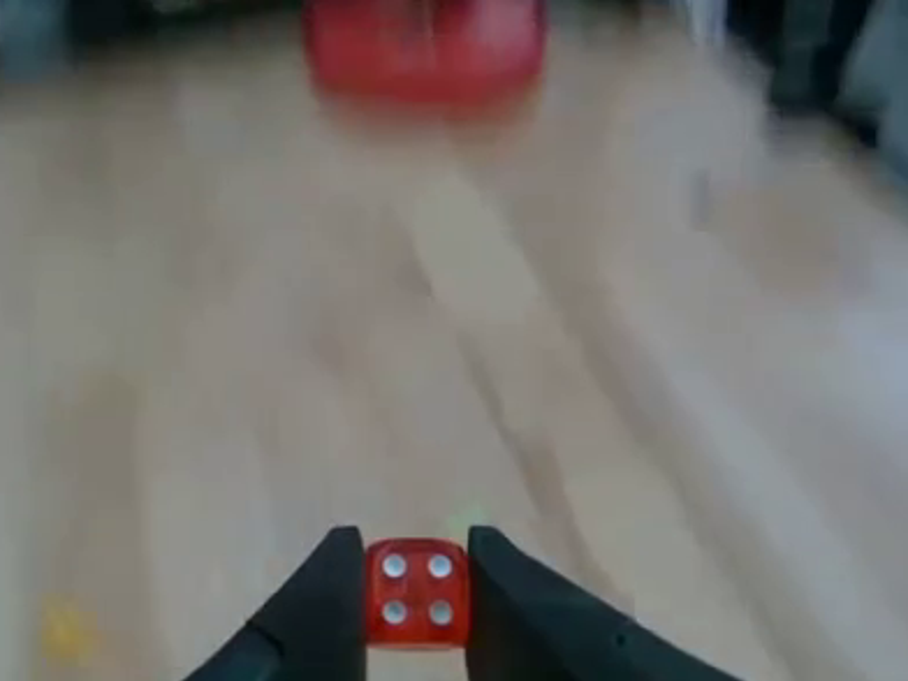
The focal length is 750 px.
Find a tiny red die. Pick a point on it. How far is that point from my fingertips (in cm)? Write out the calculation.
Where the fingertips would meet: pixel (413, 555), depth ≈ 11.0 cm
Tiny red die: pixel (413, 589), depth ≈ 9.8 cm
Forward = object depth - fingertip depth = 9.8 - 11.0 = -1.2 cm
Right of the fingertips ≈ -0.1 cm
Down from the fingertips ≈ 0.2 cm
Straight-line distance = √(forward² + right² + down²) = √((-1.2)² + (-0.1)² + 0.2²) = 1.2 cm
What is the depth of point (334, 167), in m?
0.401
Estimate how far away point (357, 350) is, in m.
0.320
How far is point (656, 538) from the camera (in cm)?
25.7
